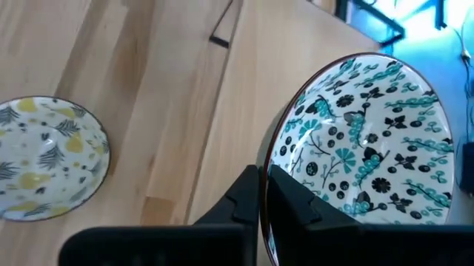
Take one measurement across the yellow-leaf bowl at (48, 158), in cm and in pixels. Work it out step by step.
Physical span ≈ 11.8 cm
Edges: (55, 97), (55, 216)
Span in pixels = 216 - 97 = 119 px
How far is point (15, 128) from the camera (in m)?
0.250
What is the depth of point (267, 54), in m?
0.247
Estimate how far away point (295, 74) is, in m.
0.258
